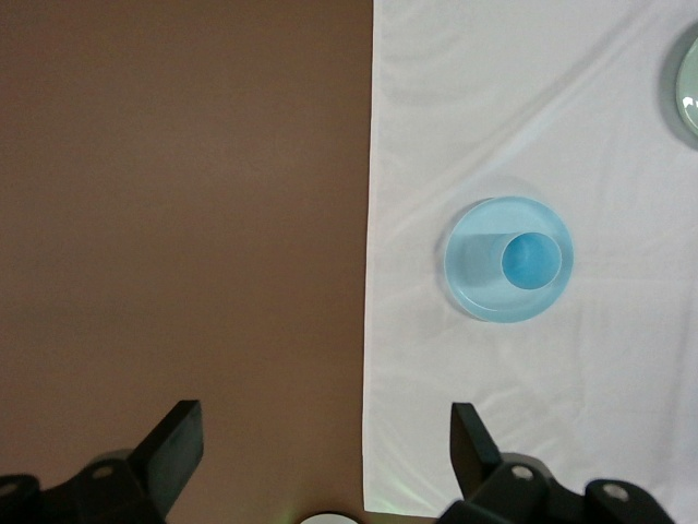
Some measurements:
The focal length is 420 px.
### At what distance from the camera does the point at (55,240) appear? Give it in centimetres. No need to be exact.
Roughly 64 centimetres.

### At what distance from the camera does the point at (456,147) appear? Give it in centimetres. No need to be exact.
Roughly 60 centimetres.

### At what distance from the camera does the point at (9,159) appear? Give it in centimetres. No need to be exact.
Roughly 62 centimetres.

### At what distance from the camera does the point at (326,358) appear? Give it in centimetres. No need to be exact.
Roughly 65 centimetres.

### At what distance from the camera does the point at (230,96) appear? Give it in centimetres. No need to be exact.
Roughly 60 centimetres.

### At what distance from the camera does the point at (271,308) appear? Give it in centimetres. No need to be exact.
Roughly 64 centimetres.

